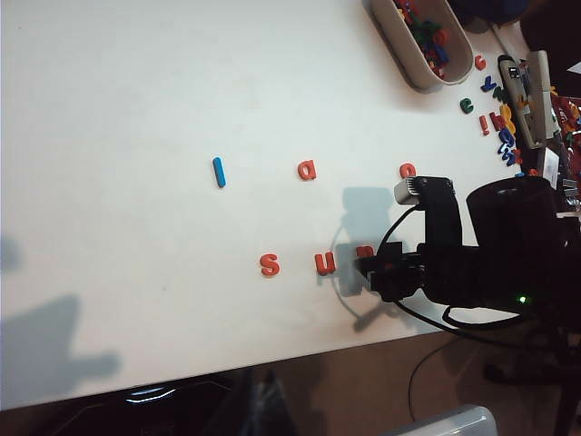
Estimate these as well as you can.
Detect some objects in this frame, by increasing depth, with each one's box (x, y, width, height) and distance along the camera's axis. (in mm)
1. red letter: [260, 253, 20, 24]; 447 mm
2. red letter: [314, 252, 22, 24]; 476 mm
3. red letter: [298, 160, 19, 20]; 494 mm
4. beige plastic bin: [371, 0, 103, 92]; 620 mm
5. red letter: [489, 112, 17, 20]; 686 mm
6. red letter: [475, 55, 12, 15]; 697 mm

